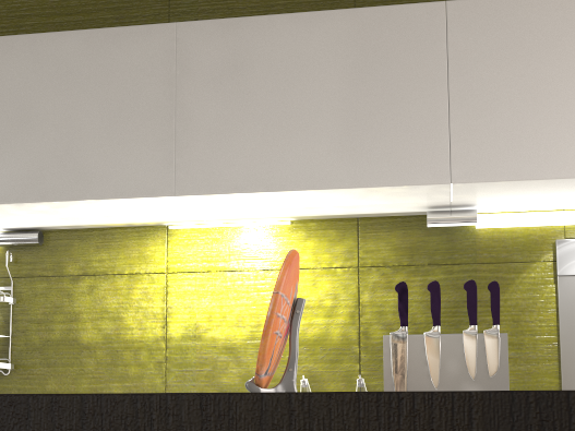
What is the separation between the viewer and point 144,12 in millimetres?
2776

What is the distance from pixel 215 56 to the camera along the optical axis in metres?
2.35

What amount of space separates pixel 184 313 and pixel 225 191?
46cm

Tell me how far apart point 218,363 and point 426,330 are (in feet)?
1.81

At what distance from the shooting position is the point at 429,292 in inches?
97.9

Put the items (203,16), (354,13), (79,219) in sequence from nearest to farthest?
1. (354,13)
2. (79,219)
3. (203,16)

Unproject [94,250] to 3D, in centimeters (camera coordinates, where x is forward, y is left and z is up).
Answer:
(266, 53, -10)

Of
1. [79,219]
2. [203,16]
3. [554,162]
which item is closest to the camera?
[554,162]

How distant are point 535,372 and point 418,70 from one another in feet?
2.63

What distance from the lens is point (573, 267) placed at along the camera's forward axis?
243 centimetres

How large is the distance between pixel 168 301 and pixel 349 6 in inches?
37.0

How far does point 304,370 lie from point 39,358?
0.74 meters

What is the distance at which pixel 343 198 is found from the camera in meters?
2.33

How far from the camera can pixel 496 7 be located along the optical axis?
2.26 metres

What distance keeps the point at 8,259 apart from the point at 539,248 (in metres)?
1.44

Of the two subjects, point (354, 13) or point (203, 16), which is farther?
point (203, 16)

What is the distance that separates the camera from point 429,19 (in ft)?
7.49

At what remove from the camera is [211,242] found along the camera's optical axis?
2.61 m

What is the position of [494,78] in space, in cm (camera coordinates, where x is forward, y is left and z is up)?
(223, -47, 31)

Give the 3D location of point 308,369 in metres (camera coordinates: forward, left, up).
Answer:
(2.50, -0.05, -0.40)

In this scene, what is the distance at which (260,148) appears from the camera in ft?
7.50

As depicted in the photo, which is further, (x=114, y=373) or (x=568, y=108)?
(x=114, y=373)
